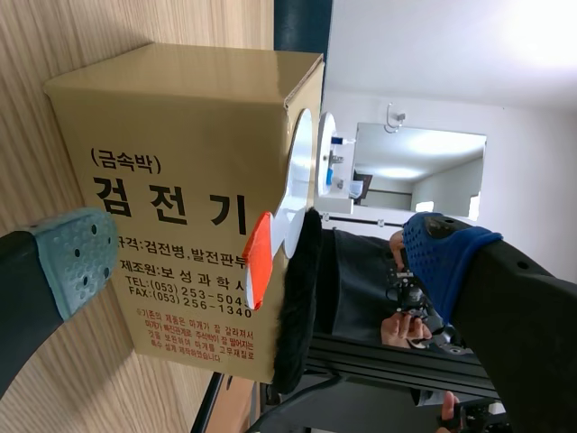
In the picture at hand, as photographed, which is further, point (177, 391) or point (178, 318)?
point (177, 391)

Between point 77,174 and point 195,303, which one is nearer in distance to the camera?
point 77,174

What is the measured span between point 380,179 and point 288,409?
2.465 metres

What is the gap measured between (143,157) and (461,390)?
904 mm

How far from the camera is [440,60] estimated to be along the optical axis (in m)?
2.100

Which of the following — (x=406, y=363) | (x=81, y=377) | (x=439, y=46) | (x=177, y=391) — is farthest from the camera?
(x=439, y=46)

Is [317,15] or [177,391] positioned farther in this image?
[317,15]

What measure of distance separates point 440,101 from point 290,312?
2.820 metres

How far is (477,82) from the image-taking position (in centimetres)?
228.6

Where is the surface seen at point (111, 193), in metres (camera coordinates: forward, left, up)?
(0.170, 0.089, 0.010)

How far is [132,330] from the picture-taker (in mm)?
229

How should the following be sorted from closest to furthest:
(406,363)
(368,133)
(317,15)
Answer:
(317,15) < (406,363) < (368,133)

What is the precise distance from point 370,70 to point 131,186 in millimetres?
2454

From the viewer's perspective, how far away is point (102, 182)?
0.551 feet

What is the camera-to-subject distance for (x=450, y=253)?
0.092 m

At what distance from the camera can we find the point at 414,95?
2.599 metres

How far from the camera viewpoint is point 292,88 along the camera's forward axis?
142mm

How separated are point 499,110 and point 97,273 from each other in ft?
9.876

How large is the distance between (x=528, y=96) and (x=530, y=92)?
0.049 metres

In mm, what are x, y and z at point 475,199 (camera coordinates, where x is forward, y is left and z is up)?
(2601, -1348, 107)

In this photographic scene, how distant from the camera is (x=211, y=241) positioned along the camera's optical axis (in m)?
0.172

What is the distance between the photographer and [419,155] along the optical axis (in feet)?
9.437

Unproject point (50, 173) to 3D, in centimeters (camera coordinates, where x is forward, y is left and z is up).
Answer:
(15.7, 11.0, 1.8)
